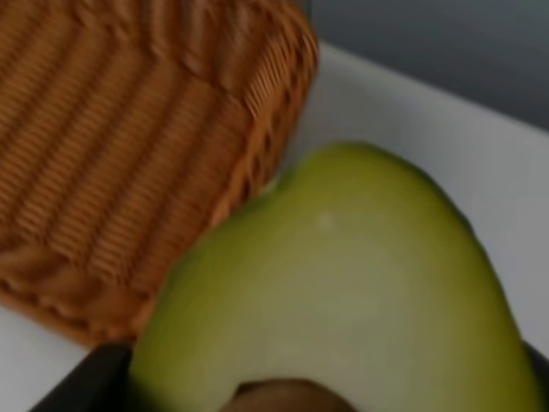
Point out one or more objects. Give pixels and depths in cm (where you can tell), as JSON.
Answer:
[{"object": "wicker basket", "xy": [62, 156], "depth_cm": 41.9}, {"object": "avocado", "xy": [348, 296]}]

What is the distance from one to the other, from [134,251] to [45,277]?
0.052 metres

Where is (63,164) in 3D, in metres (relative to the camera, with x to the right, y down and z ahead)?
(-0.120, -0.024, 0.417)

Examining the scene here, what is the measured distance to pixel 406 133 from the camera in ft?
1.395

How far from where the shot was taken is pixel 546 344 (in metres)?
0.391

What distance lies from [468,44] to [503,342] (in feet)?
1.450

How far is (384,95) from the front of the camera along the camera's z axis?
1.420 feet

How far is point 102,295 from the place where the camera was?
14.62 inches

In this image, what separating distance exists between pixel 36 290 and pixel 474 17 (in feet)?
1.095

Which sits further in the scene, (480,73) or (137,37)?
(480,73)

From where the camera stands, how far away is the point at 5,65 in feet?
1.435

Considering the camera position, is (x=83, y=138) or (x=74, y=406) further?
(x=83, y=138)

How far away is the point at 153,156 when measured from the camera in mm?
415

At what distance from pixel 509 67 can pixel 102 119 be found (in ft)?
0.932

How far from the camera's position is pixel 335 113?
429 mm

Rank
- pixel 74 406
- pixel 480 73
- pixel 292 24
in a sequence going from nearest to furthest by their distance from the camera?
pixel 74 406 < pixel 292 24 < pixel 480 73

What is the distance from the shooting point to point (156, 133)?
42.0cm

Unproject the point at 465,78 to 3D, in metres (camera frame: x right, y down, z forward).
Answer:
(0.143, -0.096, 0.539)
